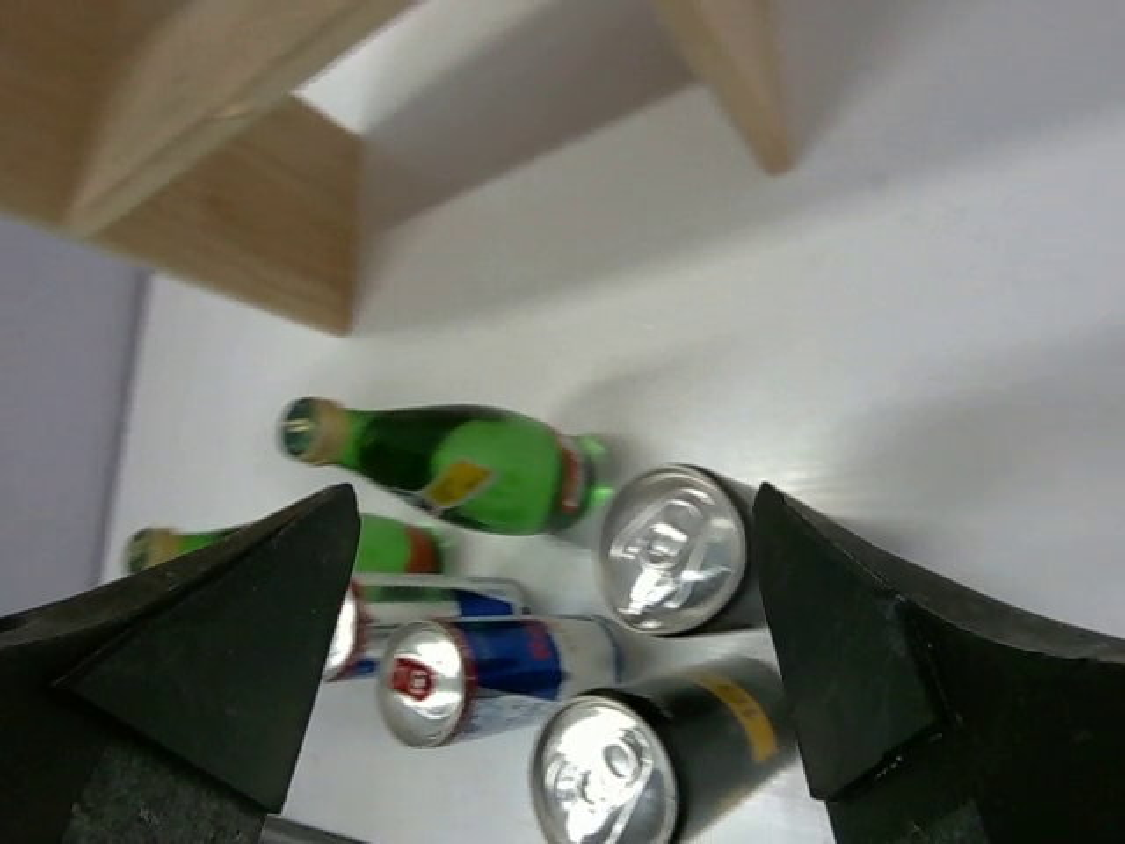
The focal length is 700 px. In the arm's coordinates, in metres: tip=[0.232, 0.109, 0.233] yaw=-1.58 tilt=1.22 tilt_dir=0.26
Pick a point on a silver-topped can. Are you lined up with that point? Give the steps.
Silver-topped can: at (677, 572)
Where the gripper would land if lowered vertically: (717, 534)
Error right in the picture ≈ -0.013 m
Error up in the picture ≈ -0.011 m
Picture right, in the arm's axes = (cos(yaw), sin(yaw)) = (cos(-1.58), sin(-1.58)) = (-0.009, -1.000)
Picture up, in the arm's axes = (-sin(yaw), cos(yaw)) = (1.000, -0.009)
Move = error right × picture right + error up × picture up = -0.013 × (-0.009, -1.000) + (-0.011) × (1.000, -0.009) = (-0.011, 0.013) m
New position = tip + move = (0.232, 0.109) + (-0.011, 0.013) = (0.221, 0.122) m
Distance to move = √((-0.011)² + 0.013²) = 0.017 m
Lined up (within 0.02 m)? 0.017 < 0.02, so yes
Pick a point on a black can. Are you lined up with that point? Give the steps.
Black can: at (645, 760)
Where the gripper would land if lowered vertically: (717, 534)
Error right in the picture ≈ -0.027 m
Error up in the picture ≈ -0.068 m
Picture right, in the arm's axes = (cos(yaw), sin(yaw)) = (cos(-1.58), sin(-1.58)) = (-0.009, -1.000)
Picture up, in the arm's axes = (-sin(yaw), cos(yaw)) = (1.000, -0.009)
Move = error right × picture right + error up × picture up = -0.027 × (-0.009, -1.000) + (-0.068) × (1.000, -0.009) = (-0.068, 0.028) m
New position = tip + move = (0.232, 0.109) + (-0.068, 0.028) = (0.164, 0.137) m
Distance to move = √((-0.068)² + 0.028²) = 0.074 m
Lined up (within 0.02 m)? 0.074 ≥ 0.02, so no
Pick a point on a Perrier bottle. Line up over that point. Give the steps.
Perrier bottle: at (489, 470)
Where the gripper would land if lowered vertically: (717, 534)
Error right in the picture ≈ -0.138 m
Error up in the picture ≈ 0.041 m
Picture right, in the arm's axes = (cos(yaw), sin(yaw)) = (cos(-1.58), sin(-1.58)) = (-0.009, -1.000)
Picture up, in the arm's axes = (-sin(yaw), cos(yaw)) = (1.000, -0.009)
Move = error right × picture right + error up × picture up = -0.138 × (-0.009, -1.000) + 0.041 × (1.000, -0.009) = (0.042, 0.138) m
New position = tip + move = (0.232, 0.109) + (0.042, 0.138) = (0.274, 0.247) m
Distance to move = √(0.042² + 0.138²) = 0.144 m
Lined up to begin with (within 0.02 m)? 0.144 ≥ 0.02, so no
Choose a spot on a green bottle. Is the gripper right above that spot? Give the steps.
Green bottle: at (392, 545)
Where the gripper would land if lowered vertically: (717, 534)
Error right in the picture ≈ -0.263 m
Error up in the picture ≈ 0.013 m
Picture right, in the arm's axes = (cos(yaw), sin(yaw)) = (cos(-1.58), sin(-1.58)) = (-0.009, -1.000)
Picture up, in the arm's axes = (-sin(yaw), cos(yaw)) = (1.000, -0.009)
Move = error right × picture right + error up × picture up = -0.263 × (-0.009, -1.000) + 0.013 × (1.000, -0.009) = (0.015, 0.263) m
New position = tip + move = (0.232, 0.109) + (0.015, 0.263) = (0.247, 0.372) m
Distance to move = √(0.015² + 0.263²) = 0.263 m
Lined up (within 0.02 m)? 0.263 ≥ 0.02, so no
